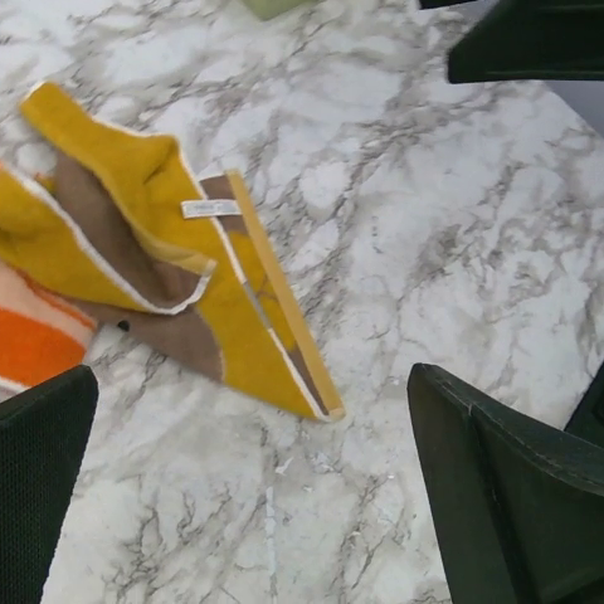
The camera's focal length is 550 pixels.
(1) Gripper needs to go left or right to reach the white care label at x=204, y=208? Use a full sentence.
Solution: The lateral correction needed for the white care label at x=204, y=208 is to the left.
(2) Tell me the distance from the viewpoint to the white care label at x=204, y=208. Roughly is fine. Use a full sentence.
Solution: The depth of the white care label at x=204, y=208 is 0.48m.
